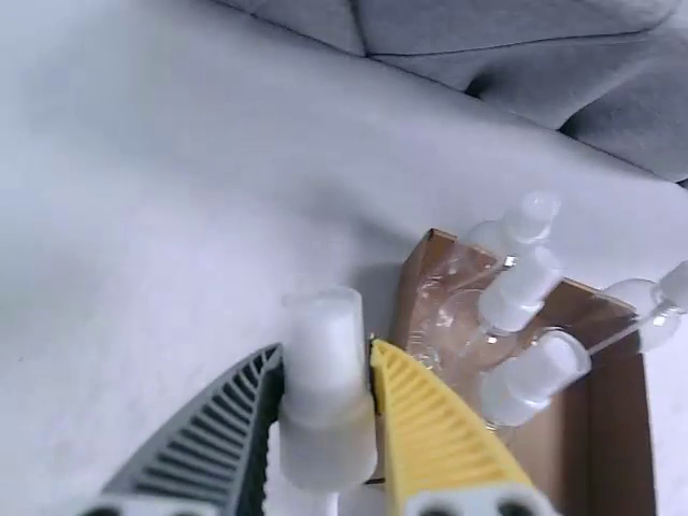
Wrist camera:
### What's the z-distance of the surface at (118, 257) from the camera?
0.302 m.

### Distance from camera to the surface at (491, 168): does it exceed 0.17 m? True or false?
True.

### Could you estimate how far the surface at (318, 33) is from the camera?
0.414 m.

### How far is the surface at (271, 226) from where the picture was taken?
0.340 m.

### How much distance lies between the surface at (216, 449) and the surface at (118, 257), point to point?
0.247 m.

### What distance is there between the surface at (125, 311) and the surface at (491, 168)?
0.306 m.

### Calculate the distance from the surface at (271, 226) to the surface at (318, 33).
0.186 m.

